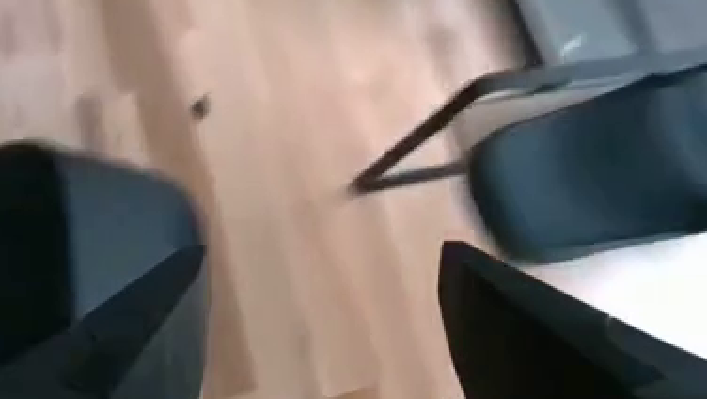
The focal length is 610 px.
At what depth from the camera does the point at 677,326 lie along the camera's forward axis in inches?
14.73

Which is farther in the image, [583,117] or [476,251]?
[583,117]

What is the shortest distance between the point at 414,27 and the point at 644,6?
72.99 inches

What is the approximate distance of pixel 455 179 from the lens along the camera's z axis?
0.526 m

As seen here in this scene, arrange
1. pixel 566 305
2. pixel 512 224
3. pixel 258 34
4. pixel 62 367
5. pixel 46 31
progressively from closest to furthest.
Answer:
pixel 62 367
pixel 566 305
pixel 512 224
pixel 46 31
pixel 258 34

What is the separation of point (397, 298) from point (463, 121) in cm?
17.1

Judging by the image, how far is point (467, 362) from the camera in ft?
0.324

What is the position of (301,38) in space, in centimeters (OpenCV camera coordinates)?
(-4.4, -13.6, 51.0)

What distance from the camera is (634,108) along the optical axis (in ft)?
1.208

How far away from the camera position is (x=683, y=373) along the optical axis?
0.068 m

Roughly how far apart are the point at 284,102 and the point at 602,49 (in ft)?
5.716

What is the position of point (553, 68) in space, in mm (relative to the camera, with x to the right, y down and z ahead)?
(110, -73, 354)

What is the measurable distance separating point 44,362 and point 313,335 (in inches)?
15.17

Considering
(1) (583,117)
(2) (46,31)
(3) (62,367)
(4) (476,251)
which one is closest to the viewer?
(3) (62,367)

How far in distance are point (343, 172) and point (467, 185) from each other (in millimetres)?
170

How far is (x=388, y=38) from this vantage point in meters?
0.544

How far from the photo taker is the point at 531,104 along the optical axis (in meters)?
0.360

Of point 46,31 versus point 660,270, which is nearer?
point 660,270

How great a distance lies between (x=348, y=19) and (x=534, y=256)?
0.297m

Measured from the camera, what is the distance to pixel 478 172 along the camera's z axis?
0.323 m

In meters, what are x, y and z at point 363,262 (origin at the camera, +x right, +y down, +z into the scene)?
(0.006, 0.047, 0.471)

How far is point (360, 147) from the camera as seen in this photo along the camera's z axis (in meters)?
0.500
